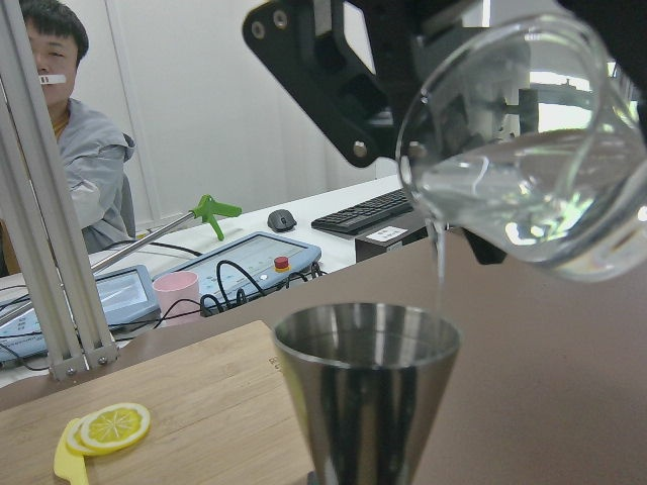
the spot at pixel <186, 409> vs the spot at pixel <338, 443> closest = the spot at pixel <338, 443>
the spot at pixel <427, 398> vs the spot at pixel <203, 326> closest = the spot at pixel <427, 398>
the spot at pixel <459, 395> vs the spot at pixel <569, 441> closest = the spot at pixel <569, 441>
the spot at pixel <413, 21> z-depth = 5 inches
